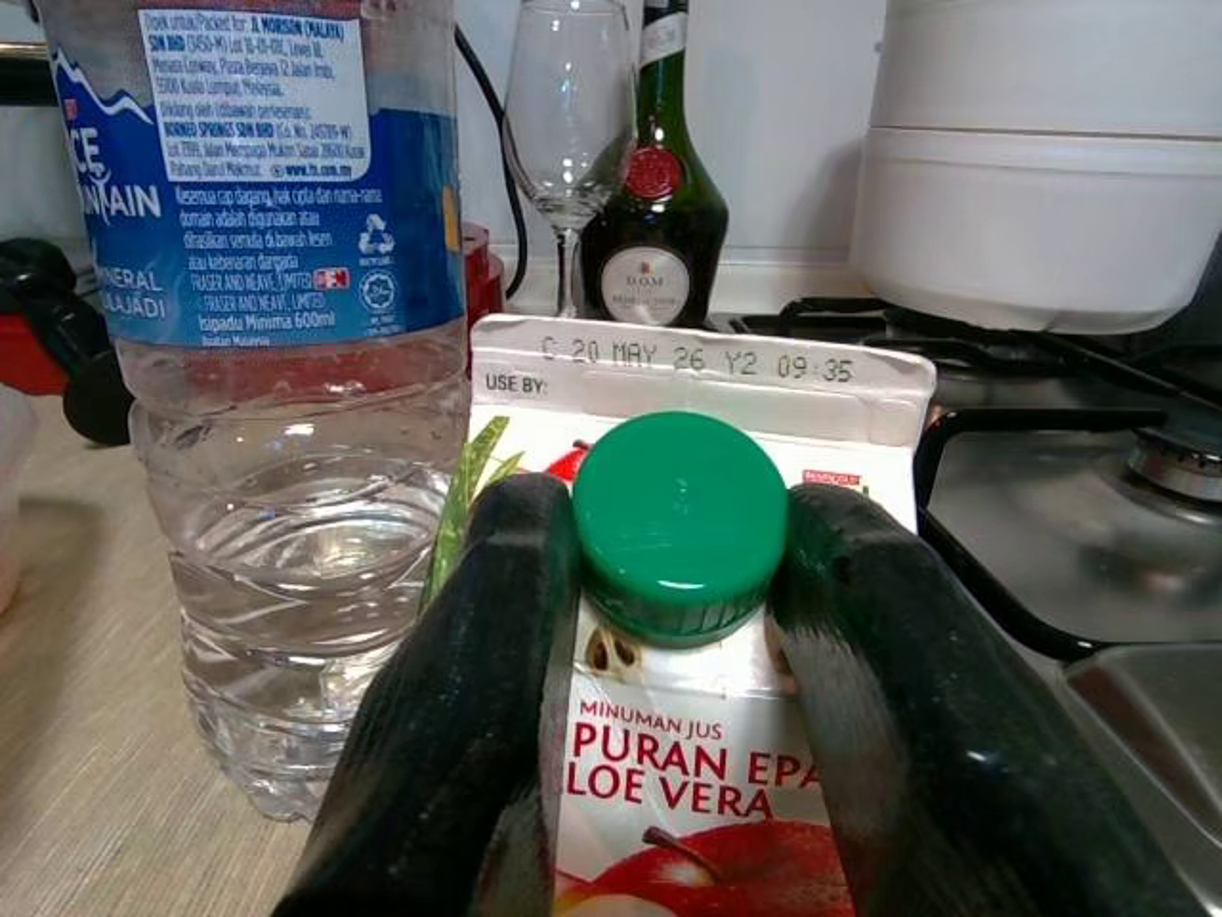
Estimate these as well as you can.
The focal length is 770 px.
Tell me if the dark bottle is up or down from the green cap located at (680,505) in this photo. Up.
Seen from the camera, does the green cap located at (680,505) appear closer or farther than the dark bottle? Closer.
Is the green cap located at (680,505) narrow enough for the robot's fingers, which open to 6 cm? Yes.
